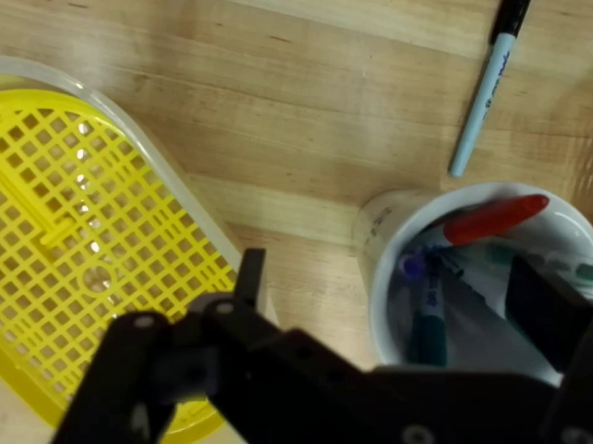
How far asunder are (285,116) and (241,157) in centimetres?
3.8

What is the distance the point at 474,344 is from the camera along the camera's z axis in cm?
18.6

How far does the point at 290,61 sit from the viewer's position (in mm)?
275

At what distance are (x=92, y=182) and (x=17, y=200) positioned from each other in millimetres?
45

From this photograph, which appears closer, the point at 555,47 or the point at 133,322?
the point at 133,322

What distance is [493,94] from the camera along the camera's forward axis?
274mm

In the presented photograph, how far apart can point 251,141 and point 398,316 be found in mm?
152

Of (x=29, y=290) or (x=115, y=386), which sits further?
(x=29, y=290)

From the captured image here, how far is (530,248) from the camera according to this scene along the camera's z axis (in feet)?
0.57

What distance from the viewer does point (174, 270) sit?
11.03 inches

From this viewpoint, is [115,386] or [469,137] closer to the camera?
[115,386]

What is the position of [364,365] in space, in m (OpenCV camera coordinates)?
(0.046, 0.099, 0.310)

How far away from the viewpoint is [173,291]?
0.28 meters

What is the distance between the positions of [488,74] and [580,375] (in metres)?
0.23

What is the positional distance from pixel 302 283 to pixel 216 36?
0.16m

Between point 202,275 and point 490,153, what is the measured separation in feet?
0.65

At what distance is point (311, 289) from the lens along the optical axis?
0.30m

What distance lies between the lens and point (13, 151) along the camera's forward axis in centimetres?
26.8

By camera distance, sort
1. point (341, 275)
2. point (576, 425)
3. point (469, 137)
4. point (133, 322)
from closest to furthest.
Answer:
point (576, 425) → point (133, 322) → point (469, 137) → point (341, 275)

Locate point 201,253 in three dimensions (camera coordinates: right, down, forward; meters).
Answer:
(-0.058, 0.019, 0.278)

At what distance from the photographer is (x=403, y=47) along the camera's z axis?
27.5 centimetres

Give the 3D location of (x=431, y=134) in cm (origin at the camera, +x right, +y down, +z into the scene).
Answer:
(8.5, -5.5, 28.4)

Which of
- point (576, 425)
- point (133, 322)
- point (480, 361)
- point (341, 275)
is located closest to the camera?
point (576, 425)
